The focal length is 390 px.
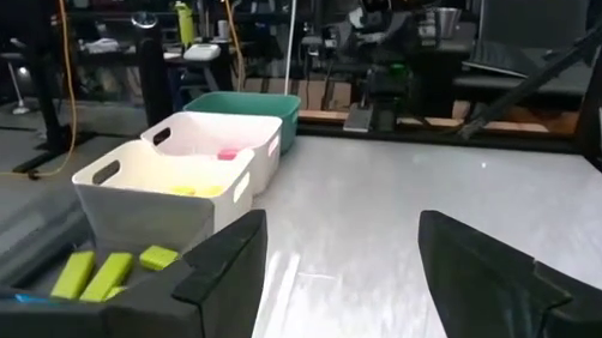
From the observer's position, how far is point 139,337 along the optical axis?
4.5 centimetres

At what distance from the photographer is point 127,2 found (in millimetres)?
3508

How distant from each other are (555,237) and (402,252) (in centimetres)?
19.8

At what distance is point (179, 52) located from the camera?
2145 mm

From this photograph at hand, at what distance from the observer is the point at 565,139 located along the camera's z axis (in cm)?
73.4

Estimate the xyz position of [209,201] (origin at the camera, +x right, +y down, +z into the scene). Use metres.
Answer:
(-0.096, 0.034, 0.405)

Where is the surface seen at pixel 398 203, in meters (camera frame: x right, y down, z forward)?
(0.139, 0.049, 0.555)

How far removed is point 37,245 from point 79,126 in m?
3.319

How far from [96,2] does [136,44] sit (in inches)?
84.19

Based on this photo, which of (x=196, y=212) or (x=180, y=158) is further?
(x=180, y=158)

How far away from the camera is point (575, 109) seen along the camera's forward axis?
93.6cm

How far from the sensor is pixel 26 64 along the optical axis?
216.5cm

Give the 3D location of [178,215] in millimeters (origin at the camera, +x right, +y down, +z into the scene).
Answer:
(-134, 50, 422)

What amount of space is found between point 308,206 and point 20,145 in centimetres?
319.1

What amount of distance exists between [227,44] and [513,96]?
187.8 centimetres

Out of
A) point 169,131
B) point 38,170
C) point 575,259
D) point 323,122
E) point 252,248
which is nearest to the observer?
point 252,248

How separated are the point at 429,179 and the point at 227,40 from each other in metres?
2.008

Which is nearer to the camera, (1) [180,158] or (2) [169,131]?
(1) [180,158]

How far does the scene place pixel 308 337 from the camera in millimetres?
350

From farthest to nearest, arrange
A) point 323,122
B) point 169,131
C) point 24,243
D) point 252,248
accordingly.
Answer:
point 323,122 > point 169,131 > point 24,243 > point 252,248

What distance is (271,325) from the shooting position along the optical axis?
0.363 metres

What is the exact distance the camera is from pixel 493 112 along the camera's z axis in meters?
0.695

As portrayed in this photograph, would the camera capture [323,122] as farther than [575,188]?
Yes
